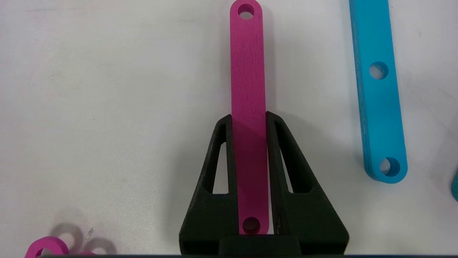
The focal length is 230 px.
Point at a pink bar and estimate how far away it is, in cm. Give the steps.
Location: (247, 37)
Edges: (232, 117), (265, 116)
Size in the image = √((265 − 232)² + (117 − 116)²) = 33 px
Actual size ≈ 1.7 cm
Depth = focal length × actual size ÷ size in the image = 230 × 1.7 ÷ 33 = 11.8 cm
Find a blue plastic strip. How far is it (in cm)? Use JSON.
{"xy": [382, 133], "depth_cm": 11.7}
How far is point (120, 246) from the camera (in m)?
0.124
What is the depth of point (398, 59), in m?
0.130
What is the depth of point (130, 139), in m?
0.130
